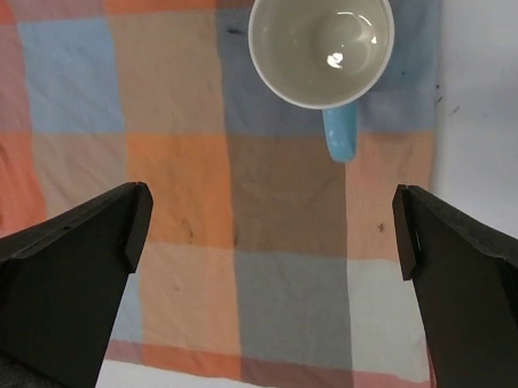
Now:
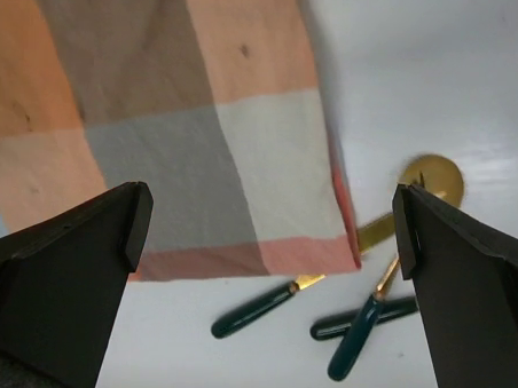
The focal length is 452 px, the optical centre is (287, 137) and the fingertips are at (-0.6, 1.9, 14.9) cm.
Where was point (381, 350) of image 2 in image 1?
out of view
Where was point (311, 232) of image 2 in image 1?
[399, 373]
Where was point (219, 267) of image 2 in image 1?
[314, 384]
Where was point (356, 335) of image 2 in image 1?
out of view
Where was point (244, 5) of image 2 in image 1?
[390, 198]
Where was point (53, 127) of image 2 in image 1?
[209, 244]
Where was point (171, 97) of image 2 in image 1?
[312, 245]
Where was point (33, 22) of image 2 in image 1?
[222, 170]
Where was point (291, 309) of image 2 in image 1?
out of view
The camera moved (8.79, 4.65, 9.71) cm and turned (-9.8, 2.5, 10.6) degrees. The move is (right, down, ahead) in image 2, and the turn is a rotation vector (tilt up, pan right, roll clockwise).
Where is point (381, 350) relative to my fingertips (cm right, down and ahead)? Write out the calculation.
In image 1: out of view, so can't triangulate
Estimated depth ≈ 33.7 cm
Right of the camera ≈ 7.0 cm
Down from the camera ≈ 16.1 cm
Offset = (right, down, depth) - fingertips = (7.0, 16.1, 33.7) - (-0.6, 1.9, 14.9) = (7.6, 14.2, 18.8) cm
Would the fingertips close on that exact spot? no
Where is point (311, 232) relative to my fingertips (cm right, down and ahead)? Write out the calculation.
In image 1: (399, 373)
Lens distortion: small
Corrected for the turn = (399, 373) rotated by (9.8, -2.5, -10.6) degrees = (403, 260)
Disparity in x = 403 - 311 = 92 px
Pixels from centre = 403 - 287 = 116 px
Depth = (focal length * move right - pixels from centre * move ahead) / disparity = (452 * 8.79 - 116 * 9.71) / 92 = (3973.08 - 1126.36) / 92 = 2846.72 / 92 = 30.9 cm
Right of the camera = (x - centre x) * depth / focal length = (311 - 287) * 30.9 / 452 = 1.6 cm
Down from the camera = (y - centre y) * depth / focal length = (232 - 137) * 30.9 / 452 = 6.5 cm
Offset = (right, down, depth) - fingertips = (1.6, 6.5, 30.9) - (-0.6, 1.9, 14.9) = (2.2, 4.6, 16.0) cm
Would the fingertips close on that exact spot? no
